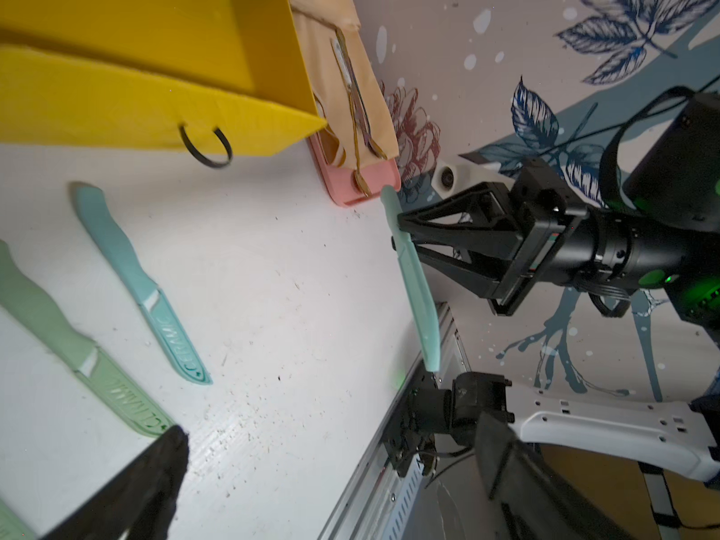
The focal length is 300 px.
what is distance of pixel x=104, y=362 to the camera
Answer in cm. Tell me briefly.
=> Looks like 19.4 centimeters.
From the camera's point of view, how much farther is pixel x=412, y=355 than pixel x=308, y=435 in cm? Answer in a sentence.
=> That's about 24.1 centimeters.
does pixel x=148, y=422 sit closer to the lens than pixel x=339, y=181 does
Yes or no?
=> yes
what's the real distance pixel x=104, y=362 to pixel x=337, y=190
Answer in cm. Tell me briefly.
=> ~35.9 centimeters
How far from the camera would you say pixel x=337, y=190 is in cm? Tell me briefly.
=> Depth: 47.4 centimeters.
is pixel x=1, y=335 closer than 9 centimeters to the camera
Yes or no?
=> no
